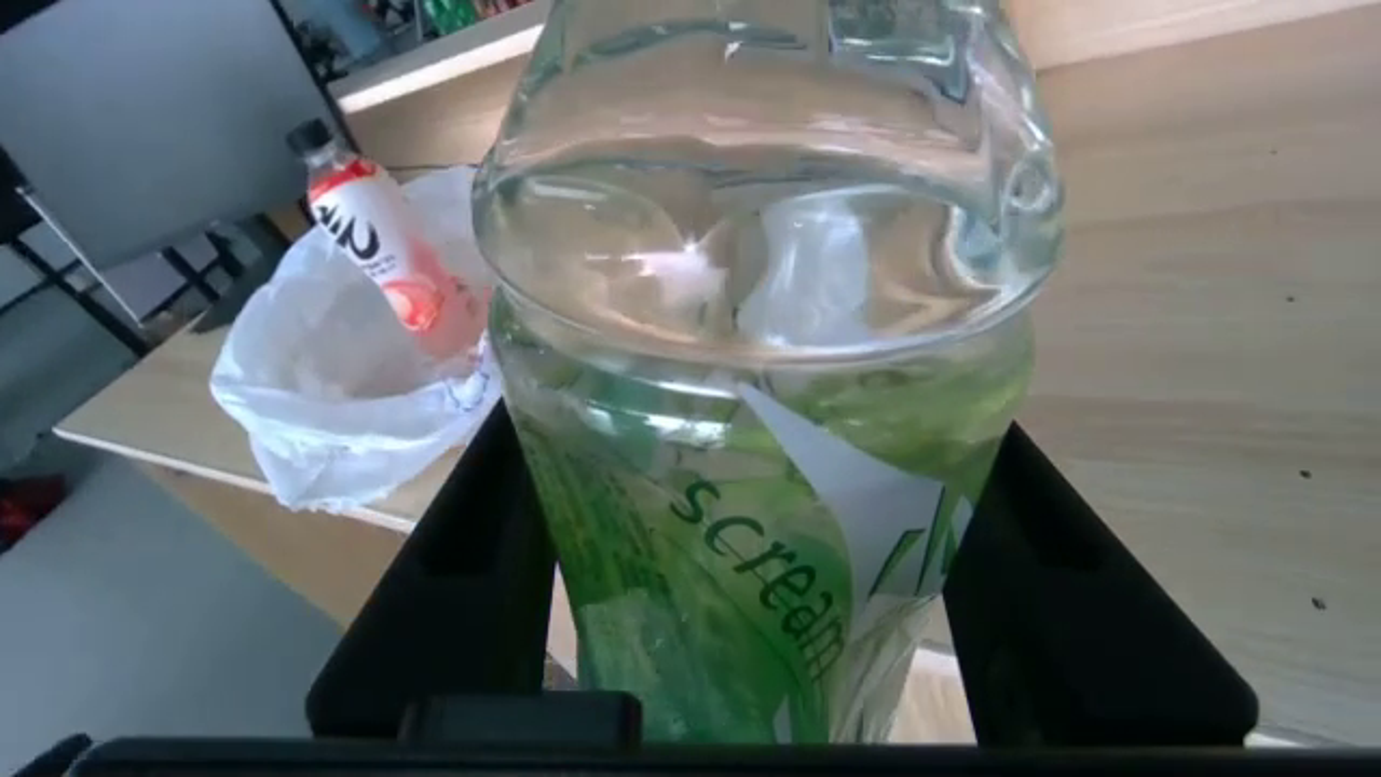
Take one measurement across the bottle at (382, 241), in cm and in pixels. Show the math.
Real span ≈ 5.9 cm
Edge pixels: (356, 263), (415, 215)
Apparent span = √((415 − 356)² + (263 − 215)²) = 76 px
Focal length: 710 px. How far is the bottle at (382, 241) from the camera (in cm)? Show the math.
Depth = focal length × real span / apparent span = 710 × 5.9 / 76 = 55.1 cm
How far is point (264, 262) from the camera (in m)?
1.00
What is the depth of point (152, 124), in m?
0.84
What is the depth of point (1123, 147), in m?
0.45
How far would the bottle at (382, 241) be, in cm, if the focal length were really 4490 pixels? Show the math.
Depth = focal length × real span / apparent span = 4490 × 5.9 / 76 = 348.6 cm
